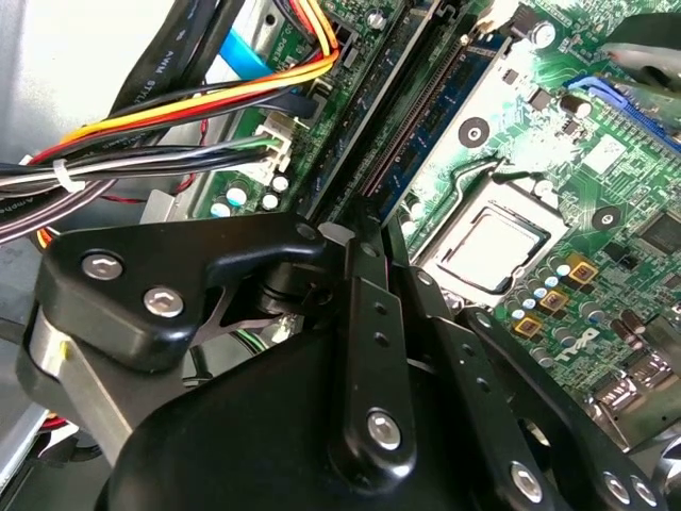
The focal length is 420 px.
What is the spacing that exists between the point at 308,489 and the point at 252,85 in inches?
3.66

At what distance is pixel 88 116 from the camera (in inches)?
6.73

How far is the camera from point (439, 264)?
7.36 inches

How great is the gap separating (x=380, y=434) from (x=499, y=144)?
13.4 centimetres

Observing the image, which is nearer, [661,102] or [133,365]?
[133,365]

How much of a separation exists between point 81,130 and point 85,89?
0.074 metres

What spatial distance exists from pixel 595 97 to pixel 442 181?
0.063 meters

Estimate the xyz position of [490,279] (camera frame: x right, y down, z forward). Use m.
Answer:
(0.068, 0.012, 0.191)

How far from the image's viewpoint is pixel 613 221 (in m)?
0.183

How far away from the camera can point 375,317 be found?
92 millimetres

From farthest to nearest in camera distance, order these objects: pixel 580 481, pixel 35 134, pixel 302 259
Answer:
pixel 35 134 > pixel 302 259 > pixel 580 481

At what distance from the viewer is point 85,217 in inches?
7.50

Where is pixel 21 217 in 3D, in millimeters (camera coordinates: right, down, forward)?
(-87, -9, 114)

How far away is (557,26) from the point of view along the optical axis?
0.466 feet

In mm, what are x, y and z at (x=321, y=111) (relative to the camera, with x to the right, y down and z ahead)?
(-6, -48, 142)

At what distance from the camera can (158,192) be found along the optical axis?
0.179m

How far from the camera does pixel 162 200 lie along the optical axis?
0.591 ft

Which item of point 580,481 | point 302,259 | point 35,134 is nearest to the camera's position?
point 580,481

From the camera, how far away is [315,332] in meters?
0.091

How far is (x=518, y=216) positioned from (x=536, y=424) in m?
0.098

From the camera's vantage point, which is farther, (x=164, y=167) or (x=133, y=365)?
(x=164, y=167)

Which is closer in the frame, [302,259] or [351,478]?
[351,478]

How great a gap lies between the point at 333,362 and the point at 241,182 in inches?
4.17
